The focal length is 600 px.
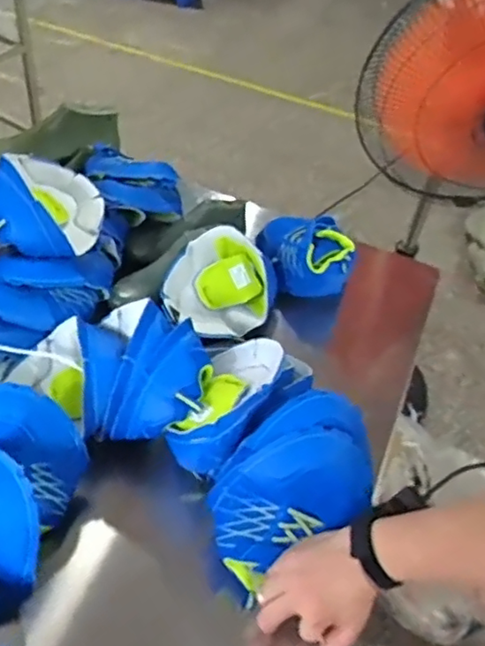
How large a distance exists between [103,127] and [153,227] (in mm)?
255

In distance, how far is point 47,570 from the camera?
0.694 m

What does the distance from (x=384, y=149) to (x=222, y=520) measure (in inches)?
30.61

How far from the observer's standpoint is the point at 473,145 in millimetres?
1032

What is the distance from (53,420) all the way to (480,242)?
2.054 m

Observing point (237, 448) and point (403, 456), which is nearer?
point (237, 448)

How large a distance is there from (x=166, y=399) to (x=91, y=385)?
9.6 cm

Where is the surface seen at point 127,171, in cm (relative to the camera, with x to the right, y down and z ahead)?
(-20.1, -26.6, 103.2)

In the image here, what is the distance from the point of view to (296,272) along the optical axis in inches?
36.96

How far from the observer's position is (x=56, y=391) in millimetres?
776

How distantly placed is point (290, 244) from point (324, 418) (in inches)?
16.16

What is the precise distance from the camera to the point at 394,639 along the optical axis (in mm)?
1367

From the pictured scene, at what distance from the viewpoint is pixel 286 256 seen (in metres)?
0.960

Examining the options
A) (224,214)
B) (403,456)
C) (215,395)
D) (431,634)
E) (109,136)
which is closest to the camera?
(215,395)

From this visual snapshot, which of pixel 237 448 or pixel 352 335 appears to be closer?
pixel 237 448

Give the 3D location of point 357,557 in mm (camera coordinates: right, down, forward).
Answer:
(104, 212, 569)

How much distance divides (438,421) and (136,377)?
1282mm

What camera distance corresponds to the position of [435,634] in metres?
1.353

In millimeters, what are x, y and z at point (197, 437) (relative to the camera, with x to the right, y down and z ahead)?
(-50, 125, 669)

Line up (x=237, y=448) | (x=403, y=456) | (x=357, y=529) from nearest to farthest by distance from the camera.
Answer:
(x=357, y=529), (x=237, y=448), (x=403, y=456)

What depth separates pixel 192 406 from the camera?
0.689 metres

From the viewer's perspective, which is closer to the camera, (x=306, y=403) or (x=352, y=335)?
(x=306, y=403)

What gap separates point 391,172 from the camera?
1.167 meters
